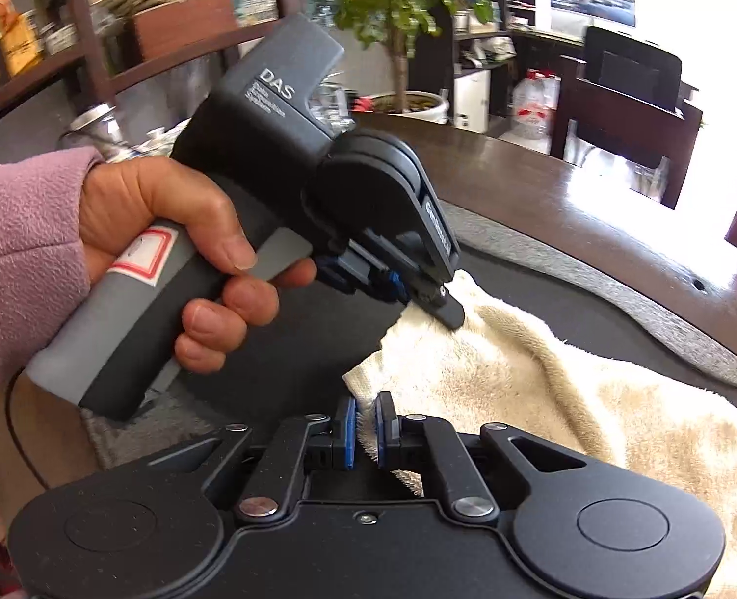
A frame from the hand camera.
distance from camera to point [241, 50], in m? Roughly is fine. 0.83 meters.
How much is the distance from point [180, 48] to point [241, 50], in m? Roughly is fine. 0.40 meters.
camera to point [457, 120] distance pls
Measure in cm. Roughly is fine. 142 centimeters.
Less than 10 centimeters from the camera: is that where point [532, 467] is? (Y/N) Y.
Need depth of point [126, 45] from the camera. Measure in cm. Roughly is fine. 49 centimeters.
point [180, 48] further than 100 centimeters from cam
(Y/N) N.
